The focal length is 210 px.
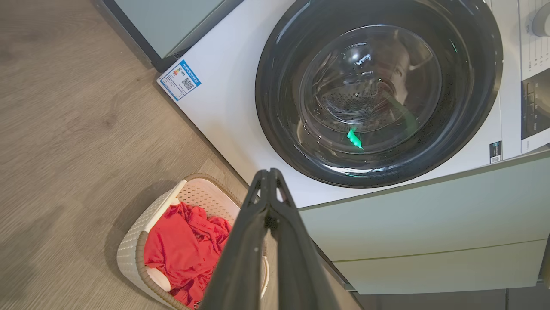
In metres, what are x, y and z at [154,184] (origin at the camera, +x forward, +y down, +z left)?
(0.502, 0.087, 0.286)

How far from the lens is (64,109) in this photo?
0.40 metres

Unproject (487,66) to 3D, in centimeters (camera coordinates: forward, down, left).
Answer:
(35.1, -14.4, -37.5)

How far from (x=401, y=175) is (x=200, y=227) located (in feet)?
1.64

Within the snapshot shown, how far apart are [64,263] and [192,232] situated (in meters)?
0.22

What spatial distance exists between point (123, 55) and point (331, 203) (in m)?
0.75

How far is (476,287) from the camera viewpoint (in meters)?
0.89

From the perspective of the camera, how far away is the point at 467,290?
91.6 centimetres

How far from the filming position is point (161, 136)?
557 mm

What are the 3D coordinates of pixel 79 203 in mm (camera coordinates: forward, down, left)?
(376, 100, 360)

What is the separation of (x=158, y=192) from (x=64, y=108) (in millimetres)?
253

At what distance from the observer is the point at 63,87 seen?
412 mm

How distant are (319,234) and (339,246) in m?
0.12

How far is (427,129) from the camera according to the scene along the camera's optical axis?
465mm

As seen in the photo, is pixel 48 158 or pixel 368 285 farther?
pixel 368 285

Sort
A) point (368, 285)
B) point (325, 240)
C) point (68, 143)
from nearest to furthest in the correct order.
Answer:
1. point (68, 143)
2. point (325, 240)
3. point (368, 285)

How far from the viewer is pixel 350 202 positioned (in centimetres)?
70.1

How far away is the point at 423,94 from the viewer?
43.6 centimetres

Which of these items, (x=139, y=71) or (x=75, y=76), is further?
(x=139, y=71)

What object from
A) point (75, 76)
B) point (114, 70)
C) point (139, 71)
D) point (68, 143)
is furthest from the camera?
point (139, 71)

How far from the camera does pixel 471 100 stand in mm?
396

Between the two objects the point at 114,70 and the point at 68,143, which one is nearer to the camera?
the point at 68,143

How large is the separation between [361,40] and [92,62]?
594 millimetres
